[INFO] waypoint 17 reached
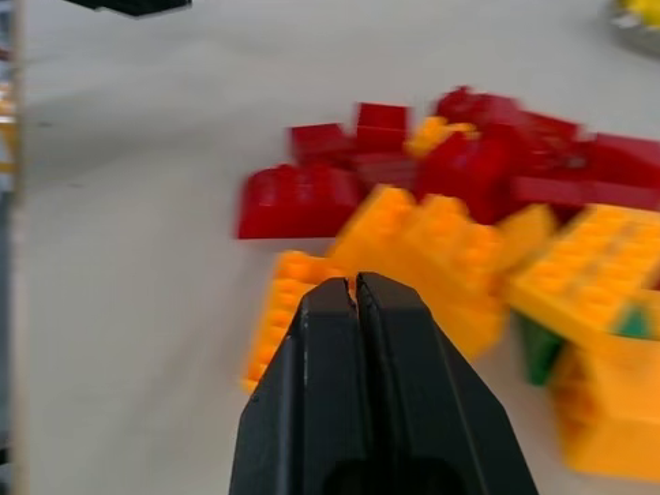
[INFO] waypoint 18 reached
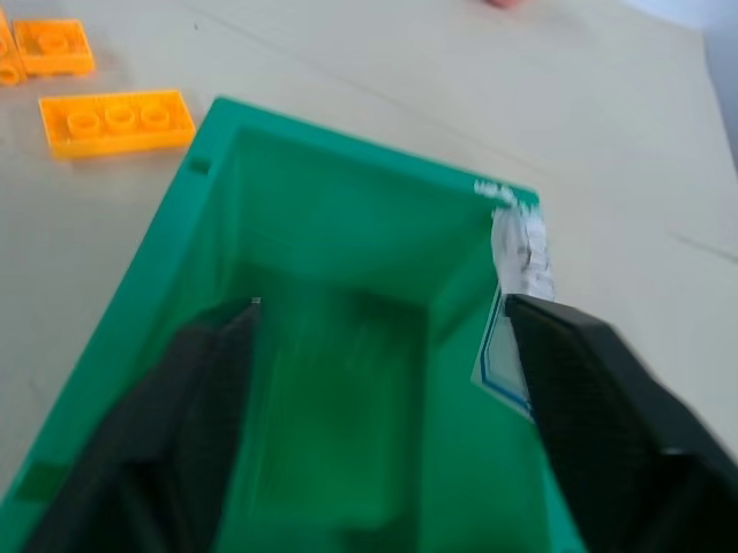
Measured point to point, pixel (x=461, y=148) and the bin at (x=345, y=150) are 6.7 inches apart.
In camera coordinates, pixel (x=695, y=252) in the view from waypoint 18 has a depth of 12.4 inches.
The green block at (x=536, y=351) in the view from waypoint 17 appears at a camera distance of 7.3 inches.
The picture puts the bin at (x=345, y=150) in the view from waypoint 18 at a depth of 5.9 inches.
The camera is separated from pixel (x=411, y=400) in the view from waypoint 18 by 7.6 inches.
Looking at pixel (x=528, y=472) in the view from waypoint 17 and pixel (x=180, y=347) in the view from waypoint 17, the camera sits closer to pixel (x=528, y=472) in the view from waypoint 17.
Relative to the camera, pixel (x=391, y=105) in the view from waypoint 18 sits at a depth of 12.0 inches.
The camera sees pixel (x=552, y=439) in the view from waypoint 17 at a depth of 6.8 inches.
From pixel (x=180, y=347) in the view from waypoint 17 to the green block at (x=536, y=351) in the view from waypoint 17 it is 5.0 inches.
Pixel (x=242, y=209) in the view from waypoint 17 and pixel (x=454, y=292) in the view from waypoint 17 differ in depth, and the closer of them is pixel (x=454, y=292) in the view from waypoint 17.
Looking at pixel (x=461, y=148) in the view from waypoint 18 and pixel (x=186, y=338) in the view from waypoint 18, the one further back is pixel (x=461, y=148) in the view from waypoint 18.
